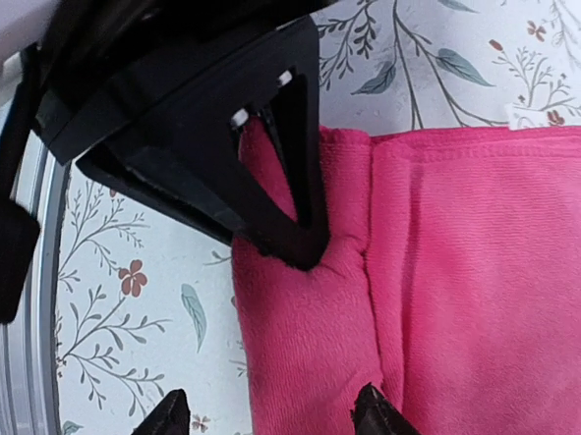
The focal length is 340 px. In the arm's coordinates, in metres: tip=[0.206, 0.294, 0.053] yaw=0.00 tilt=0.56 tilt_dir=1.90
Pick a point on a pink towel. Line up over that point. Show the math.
Pink towel: at (455, 223)
Spot straight below the gripper: (275, 397)
Offset right in the picture ≈ 0.068 m
Offset up in the picture ≈ 0.056 m
Picture right, in the arm's axes = (cos(yaw), sin(yaw)) = (cos(0.00), sin(0.00)) = (1.000, 0.000)
Picture up, in the arm's axes = (-sin(yaw), cos(yaw)) = (0.000, 1.000)
Move = offset right × picture right + offset up × picture up = 0.068 × (1.000, 0.000) + 0.056 × (0.000, 1.000) = (0.068, 0.056) m
New position = tip + move = (0.206, 0.294) + (0.068, 0.056) = (0.274, 0.350) m
Distance to move = √(0.068² + 0.056²) = 0.088 m
Already lined up (within 0.02 m)? 0.088 ≥ 0.02, so no
